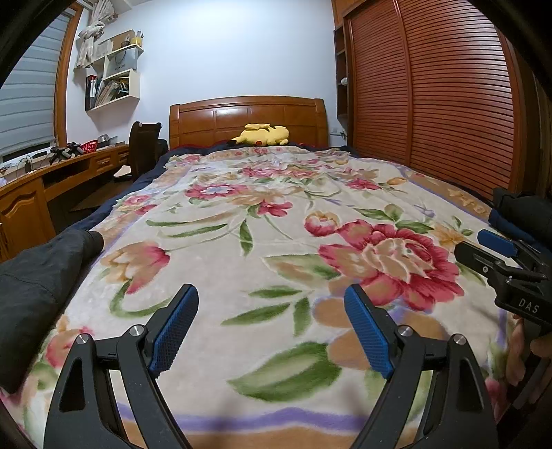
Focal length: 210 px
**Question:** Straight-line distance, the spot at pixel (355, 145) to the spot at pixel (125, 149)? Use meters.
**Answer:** 2.009

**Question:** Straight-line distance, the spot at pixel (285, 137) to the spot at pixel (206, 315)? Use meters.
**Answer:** 1.614

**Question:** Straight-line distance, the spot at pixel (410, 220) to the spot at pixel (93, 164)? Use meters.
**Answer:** 1.766

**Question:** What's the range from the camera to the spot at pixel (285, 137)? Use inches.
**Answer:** 62.3

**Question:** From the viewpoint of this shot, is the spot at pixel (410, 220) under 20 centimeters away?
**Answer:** No.

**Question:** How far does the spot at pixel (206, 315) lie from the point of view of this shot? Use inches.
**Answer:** 8.8

